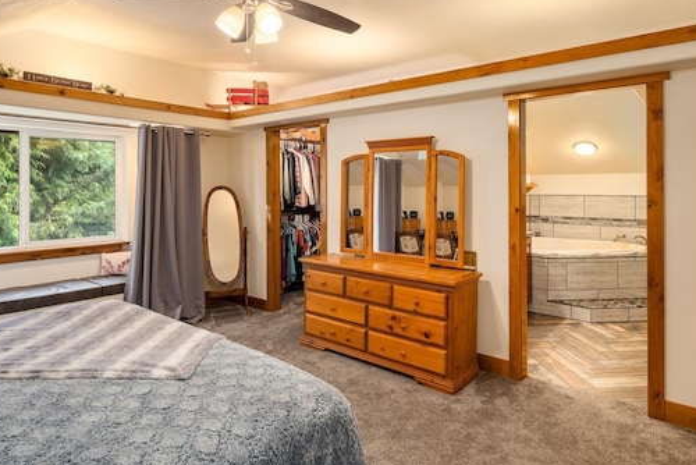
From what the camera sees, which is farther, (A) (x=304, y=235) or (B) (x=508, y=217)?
(A) (x=304, y=235)

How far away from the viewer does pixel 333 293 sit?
3468 mm

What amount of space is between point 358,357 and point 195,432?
7.39 ft

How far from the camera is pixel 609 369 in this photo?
124 inches

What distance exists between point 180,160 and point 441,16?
112 inches

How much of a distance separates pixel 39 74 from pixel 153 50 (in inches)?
39.2

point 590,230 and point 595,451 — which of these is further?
point 590,230

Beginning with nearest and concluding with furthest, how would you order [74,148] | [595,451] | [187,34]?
1. [595,451]
2. [187,34]
3. [74,148]

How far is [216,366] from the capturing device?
5.09 feet

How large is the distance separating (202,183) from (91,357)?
360cm

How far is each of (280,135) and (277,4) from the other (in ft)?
9.39

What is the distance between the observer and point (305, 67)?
4.46m

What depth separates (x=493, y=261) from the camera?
10.1 ft

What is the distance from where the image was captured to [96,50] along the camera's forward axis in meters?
4.01

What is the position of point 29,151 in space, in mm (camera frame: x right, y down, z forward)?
(-2964, -763, 4037)

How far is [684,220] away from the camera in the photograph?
2.37 metres

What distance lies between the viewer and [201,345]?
1727 mm

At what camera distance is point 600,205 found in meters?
5.17

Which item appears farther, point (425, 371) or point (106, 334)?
point (425, 371)

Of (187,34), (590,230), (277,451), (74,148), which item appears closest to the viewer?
(277,451)

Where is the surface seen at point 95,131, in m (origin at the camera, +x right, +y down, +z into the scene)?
(-2.56, -1.03, 4.37)

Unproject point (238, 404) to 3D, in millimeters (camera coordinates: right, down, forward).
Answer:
(-325, 511, 1292)

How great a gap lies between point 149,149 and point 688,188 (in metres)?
4.22
